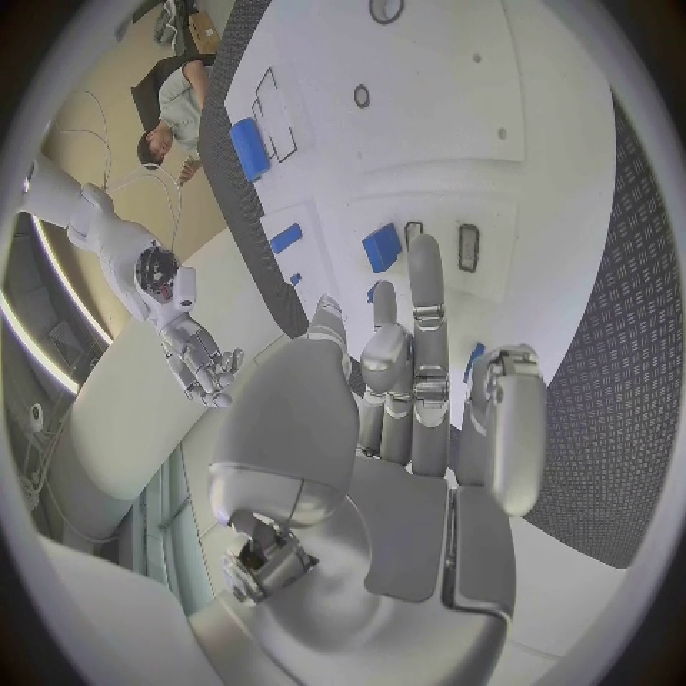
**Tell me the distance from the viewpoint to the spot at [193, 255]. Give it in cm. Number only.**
102.3

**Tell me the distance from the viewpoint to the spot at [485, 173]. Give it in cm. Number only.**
6.6

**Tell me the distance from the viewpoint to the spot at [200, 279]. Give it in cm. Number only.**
110.0

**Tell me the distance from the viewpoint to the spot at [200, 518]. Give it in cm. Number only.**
90.6

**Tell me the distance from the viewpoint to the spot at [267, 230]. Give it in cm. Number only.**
26.5

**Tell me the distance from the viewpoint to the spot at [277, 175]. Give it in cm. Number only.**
18.8

